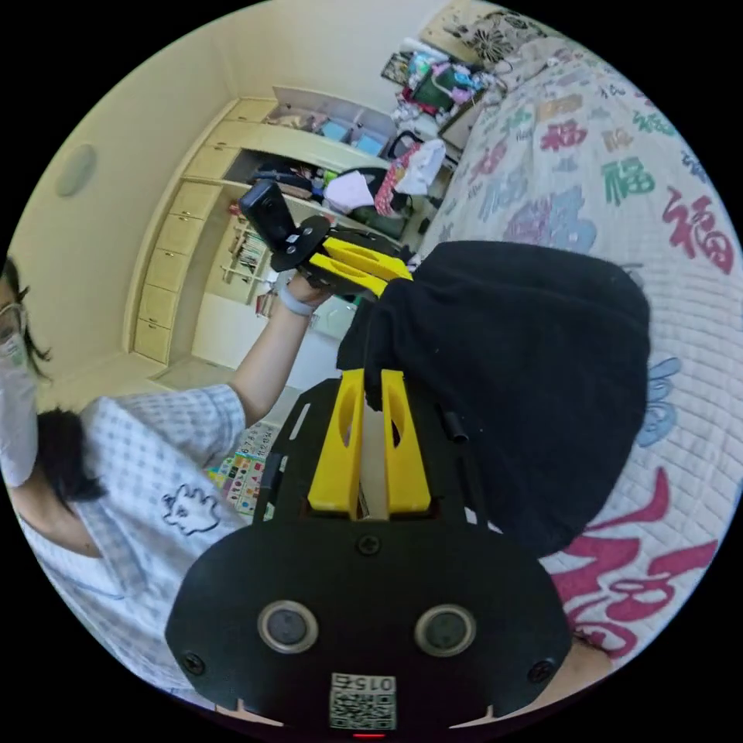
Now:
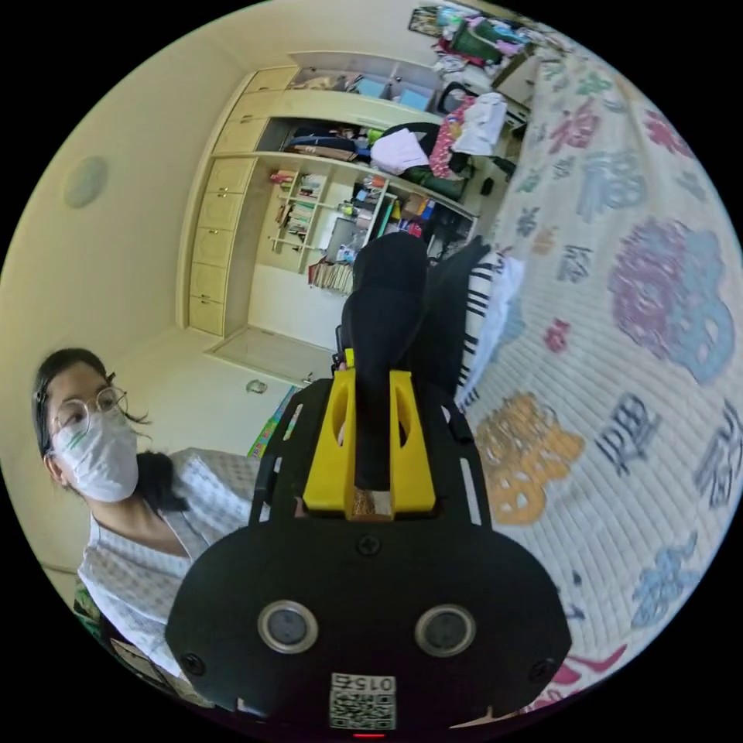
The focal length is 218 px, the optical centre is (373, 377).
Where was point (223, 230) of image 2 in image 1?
[179, 254]
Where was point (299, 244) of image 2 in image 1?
[249, 276]
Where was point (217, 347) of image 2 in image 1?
[161, 374]
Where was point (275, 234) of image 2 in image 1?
[227, 264]
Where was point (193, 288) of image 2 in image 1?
[142, 310]
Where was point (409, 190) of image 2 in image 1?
[354, 229]
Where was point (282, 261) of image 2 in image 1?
[230, 291]
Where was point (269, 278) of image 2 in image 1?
[217, 307]
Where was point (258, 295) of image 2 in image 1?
[204, 324]
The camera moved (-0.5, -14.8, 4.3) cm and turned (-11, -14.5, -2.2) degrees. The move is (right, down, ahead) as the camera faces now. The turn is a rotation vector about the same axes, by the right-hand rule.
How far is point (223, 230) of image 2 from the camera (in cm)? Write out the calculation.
Match in image 1: (179, 254)
Lens distortion: too large to triangulate
Estimated depth: about 170.0 cm
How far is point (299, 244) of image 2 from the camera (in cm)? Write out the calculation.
Match in image 1: (249, 276)
Lens distortion: too large to triangulate
Estimated depth: about 222.3 cm
